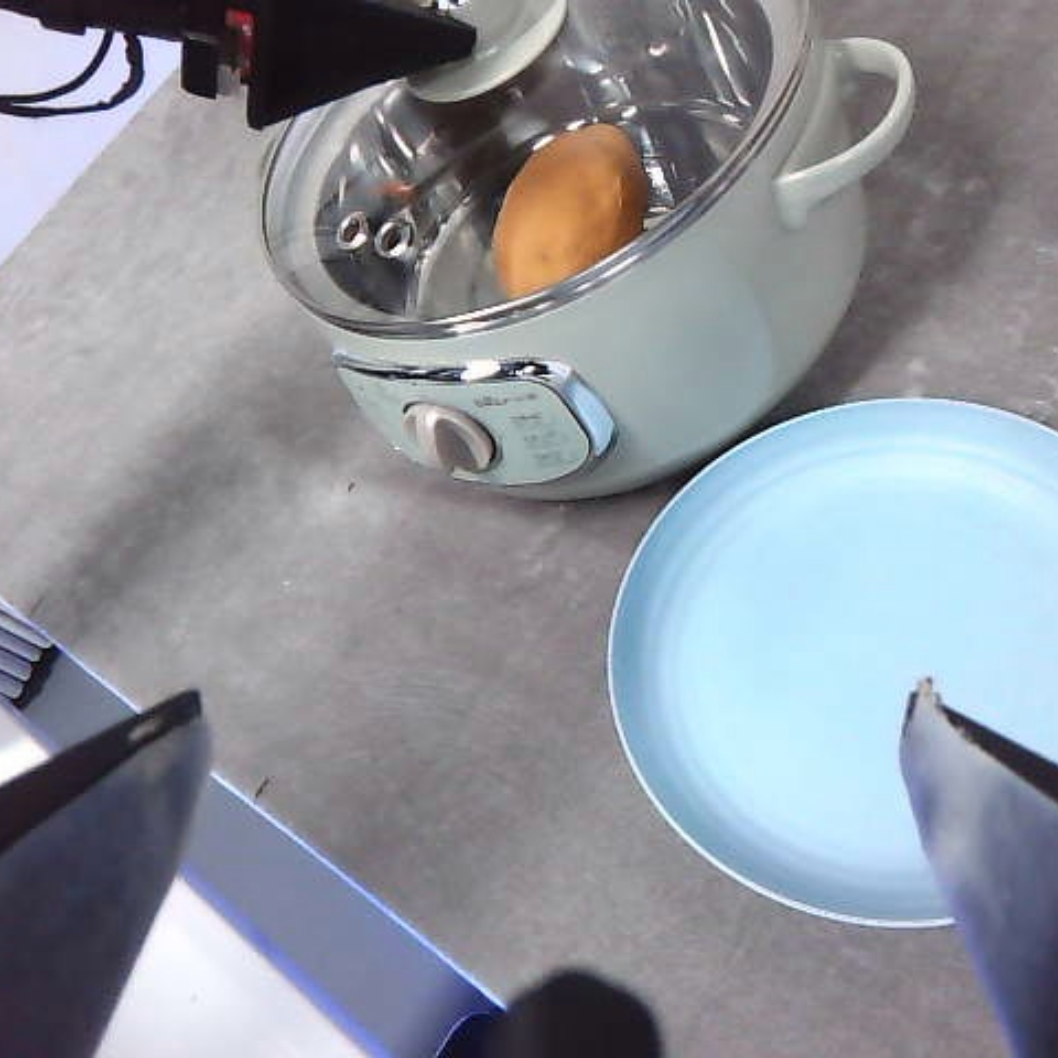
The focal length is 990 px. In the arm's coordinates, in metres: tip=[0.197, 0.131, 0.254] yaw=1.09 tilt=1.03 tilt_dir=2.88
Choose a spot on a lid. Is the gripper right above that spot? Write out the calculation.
Lid: pixel (389, 181)
Where the gripper would land: (812, 1023)
Error right in the picture ≈ -0.129 m
Error up in the picture ≈ 0.343 m
Picture right, in the arm's axes = (cos(yaw), sin(yaw)) = (cos(1.09), sin(1.09)) = (0.462, 0.887)
Picture up, in the arm's axes = (-sin(yaw), cos(yaw)) = (-0.887, 0.462)
Move = error right × picture right + error up × picture up = -0.129 × (0.462, 0.887) + 0.343 × (-0.887, 0.462) = (-0.364, 0.044) m
Goal = tip + move = (0.197, 0.131) + (-0.364, 0.044) = (-0.167, 0.175) m
Length of the move = √((-0.364)² + 0.044²) = 0.367 m
Lined up (within 0.02 m)? 0.367 ≥ 0.02, so no
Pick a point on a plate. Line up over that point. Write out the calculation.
Plate: pixel (878, 545)
Where the gripper would land: (812, 1023)
Error right in the picture ≈ 0.052 m
Error up in the picture ≈ 0.165 m
Picture right, in the arm's axes = (cos(yaw), sin(yaw)) = (cos(1.09), sin(1.09)) = (0.462, 0.887)
Picture up, in the arm's axes = (-sin(yaw), cos(yaw)) = (-0.887, 0.462)
Move = error right × picture right + error up × picture up = 0.052 × (0.462, 0.887) + 0.165 × (-0.887, 0.462) = (-0.122, 0.122) m
Goal = tip + move = (0.197, 0.131) + (-0.122, 0.122) = (0.075, 0.253) m
Length of the move = √((-0.122)² + 0.122²) = 0.173 m
Lined up before moving (within 0.02 m)? 0.173 ≥ 0.02, so no
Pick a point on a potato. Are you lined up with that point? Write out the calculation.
Potato: pixel (574, 203)
Where the gripper would land: (812, 1023)
Error right in the picture ≈ -0.041 m
Error up in the picture ≈ 0.292 m
Picture right, in the arm's axes = (cos(yaw), sin(yaw)) = (cos(1.09), sin(1.09)) = (0.462, 0.887)
Picture up, in the arm's axes = (-sin(yaw), cos(yaw)) = (-0.887, 0.462)
Move = error right × picture right + error up × picture up = -0.041 × (0.462, 0.887) + 0.292 × (-0.887, 0.462) = (-0.278, 0.099) m
Goal = tip + move = (0.197, 0.131) + (-0.278, 0.099) = (-0.081, 0.230) m
Length of the move = √((-0.278)² + 0.099²) = 0.295 m
Lined up (within 0.02 m)? 0.295 ≥ 0.02, so no
